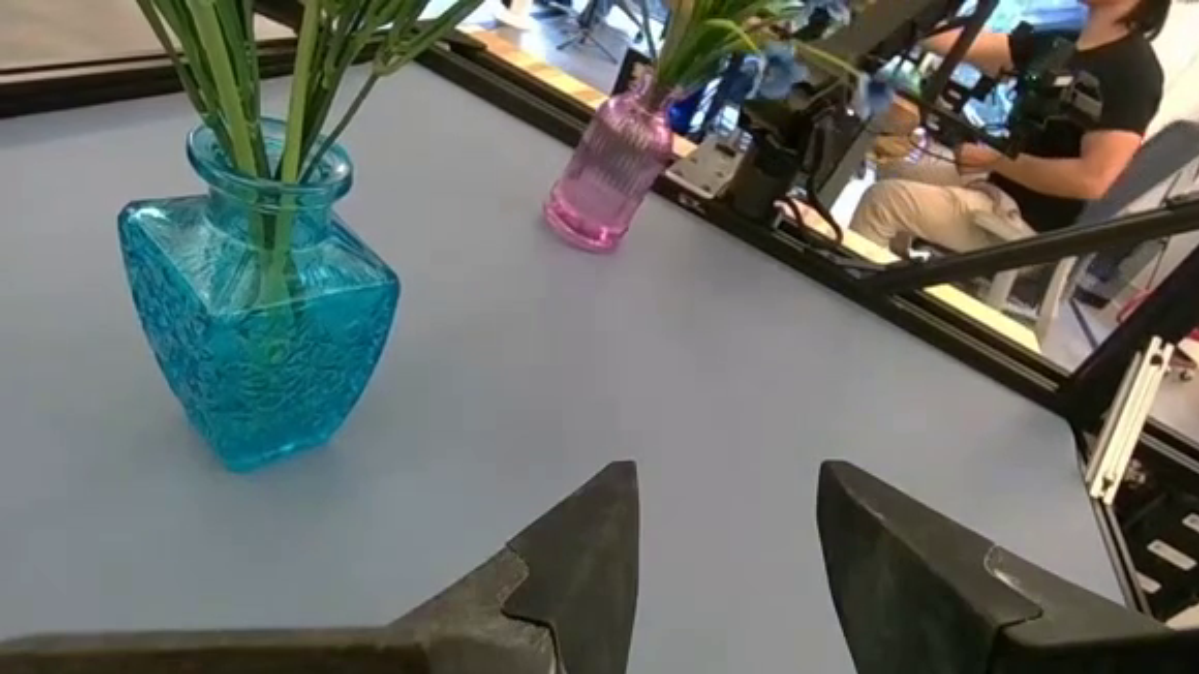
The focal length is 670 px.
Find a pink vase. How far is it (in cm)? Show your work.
Position in the image: (623, 154)
Opposite edges: (569, 240), (660, 92)
Size in pixels = sqrt((660 - 569)^2 + (240 - 92)^2) = 174 px
True size: about 11.9 cm
Distance = focal length * true size / size in pixels = 670 * 11.9 / 174 = 45.8 cm
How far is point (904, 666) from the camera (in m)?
0.08
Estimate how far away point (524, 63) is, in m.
0.74
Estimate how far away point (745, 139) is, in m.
0.62
